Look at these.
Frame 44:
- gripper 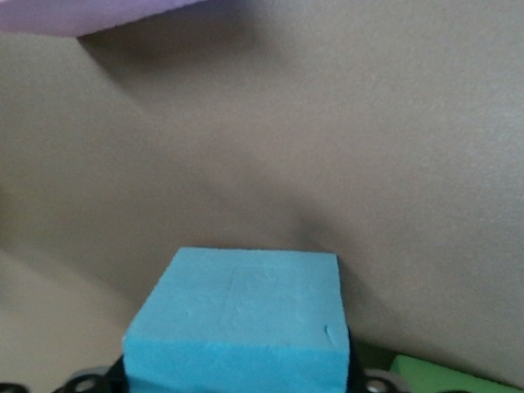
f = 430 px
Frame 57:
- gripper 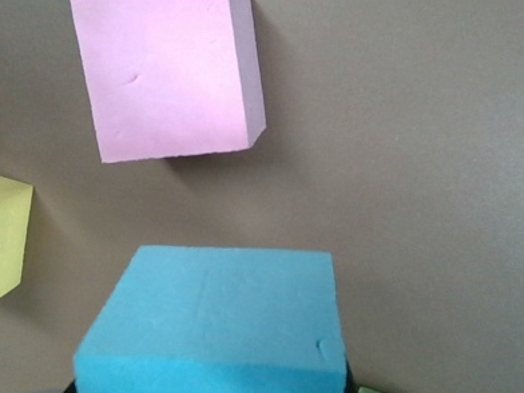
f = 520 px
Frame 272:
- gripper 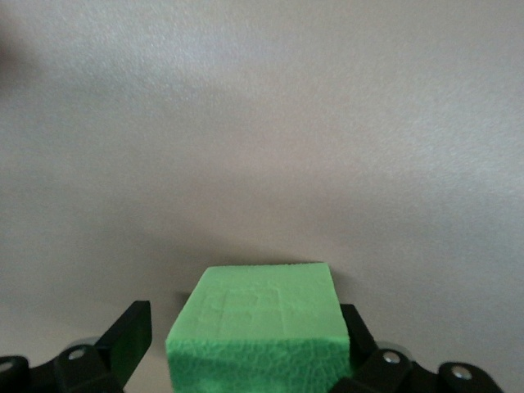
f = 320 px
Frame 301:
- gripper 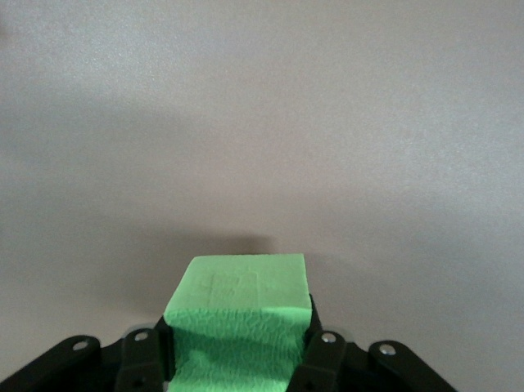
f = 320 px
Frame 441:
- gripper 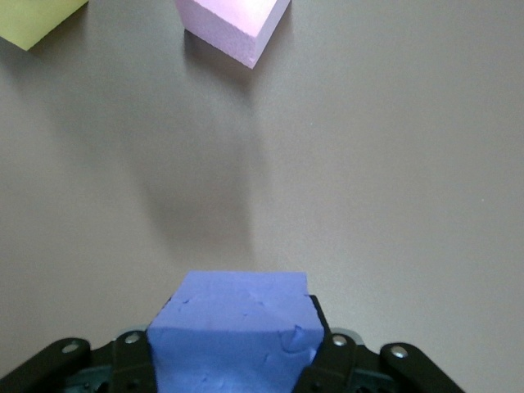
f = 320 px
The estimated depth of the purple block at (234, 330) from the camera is 113 mm.
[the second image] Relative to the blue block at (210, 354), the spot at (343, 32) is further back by 114 mm.
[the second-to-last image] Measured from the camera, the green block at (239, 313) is 122 mm away.
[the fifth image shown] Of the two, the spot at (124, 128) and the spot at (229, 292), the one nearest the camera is the spot at (229, 292).
